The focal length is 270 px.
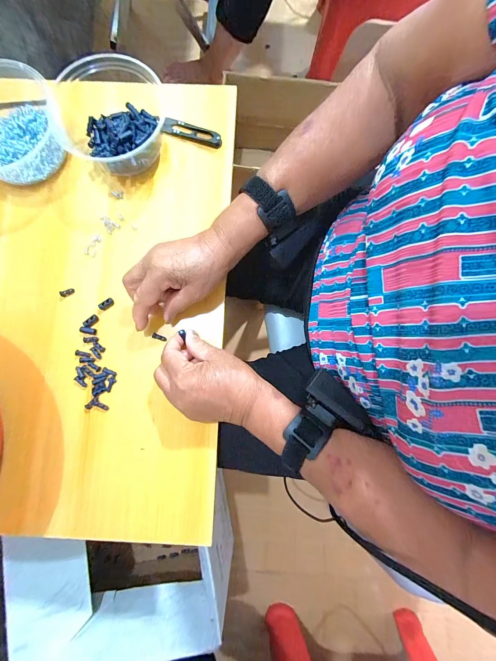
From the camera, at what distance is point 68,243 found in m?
0.355

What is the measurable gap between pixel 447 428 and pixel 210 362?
8.18 inches

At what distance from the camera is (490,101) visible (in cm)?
14.9

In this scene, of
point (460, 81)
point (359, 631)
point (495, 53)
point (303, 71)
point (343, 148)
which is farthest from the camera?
point (303, 71)

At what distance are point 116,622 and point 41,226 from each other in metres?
0.771

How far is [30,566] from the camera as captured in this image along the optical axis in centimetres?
55.5

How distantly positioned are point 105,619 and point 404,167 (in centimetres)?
90.8

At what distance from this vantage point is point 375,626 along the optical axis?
725mm

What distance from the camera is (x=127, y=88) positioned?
0.377 m

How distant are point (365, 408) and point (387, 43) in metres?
0.313

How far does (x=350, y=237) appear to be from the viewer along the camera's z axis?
28.5cm

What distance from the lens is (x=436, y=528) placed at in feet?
0.655

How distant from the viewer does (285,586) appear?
0.756 m

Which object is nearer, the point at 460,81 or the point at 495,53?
the point at 495,53

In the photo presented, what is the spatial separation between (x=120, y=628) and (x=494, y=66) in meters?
0.954

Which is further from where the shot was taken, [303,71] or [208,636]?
[303,71]

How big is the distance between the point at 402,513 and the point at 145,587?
702 mm

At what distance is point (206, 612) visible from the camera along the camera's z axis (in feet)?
1.848

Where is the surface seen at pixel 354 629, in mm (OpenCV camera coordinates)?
(279, 788, 719)

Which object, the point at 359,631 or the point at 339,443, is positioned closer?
the point at 339,443

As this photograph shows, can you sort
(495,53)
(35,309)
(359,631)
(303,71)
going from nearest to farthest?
(495,53) < (35,309) < (359,631) < (303,71)

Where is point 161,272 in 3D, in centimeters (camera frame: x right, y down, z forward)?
(-8.8, -5.9, 27.7)

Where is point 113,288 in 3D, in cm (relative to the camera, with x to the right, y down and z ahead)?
(-17.2, -5.3, 34.8)
